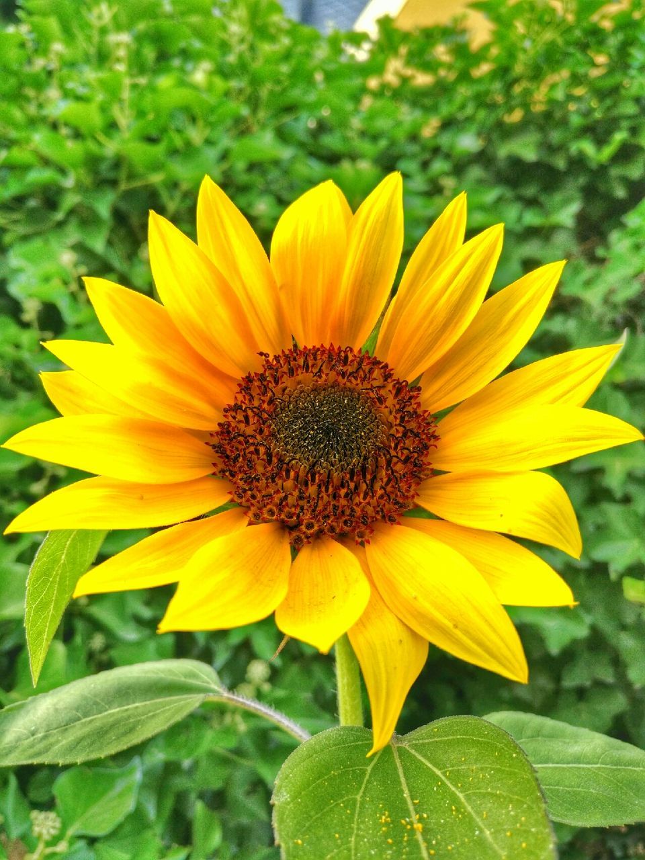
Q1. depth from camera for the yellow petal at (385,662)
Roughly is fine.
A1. 240 millimetres

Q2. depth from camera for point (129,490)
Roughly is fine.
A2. 266 millimetres

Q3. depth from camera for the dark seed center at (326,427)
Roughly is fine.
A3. 299 millimetres

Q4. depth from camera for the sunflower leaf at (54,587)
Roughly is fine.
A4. 268 millimetres

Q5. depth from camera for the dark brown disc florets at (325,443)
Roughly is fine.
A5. 295 millimetres

